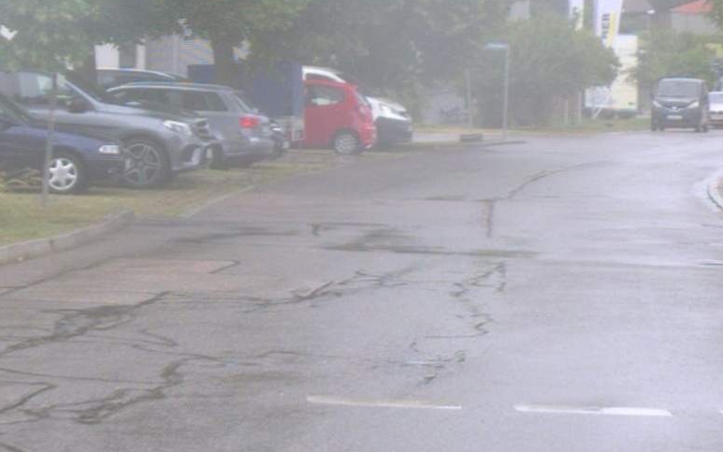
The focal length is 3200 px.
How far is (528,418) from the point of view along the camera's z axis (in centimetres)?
1504

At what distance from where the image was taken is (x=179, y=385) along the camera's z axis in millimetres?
15859

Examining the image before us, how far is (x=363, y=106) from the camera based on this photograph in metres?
65.3

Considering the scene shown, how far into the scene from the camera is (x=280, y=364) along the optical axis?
1713 centimetres

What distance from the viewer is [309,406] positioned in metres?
15.4

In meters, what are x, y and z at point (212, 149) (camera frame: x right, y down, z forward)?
(-2.05, -1.05, 44.30)

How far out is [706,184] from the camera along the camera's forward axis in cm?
3913

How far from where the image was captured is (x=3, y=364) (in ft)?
53.8

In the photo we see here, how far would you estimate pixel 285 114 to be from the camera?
5246cm

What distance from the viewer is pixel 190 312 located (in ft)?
65.6
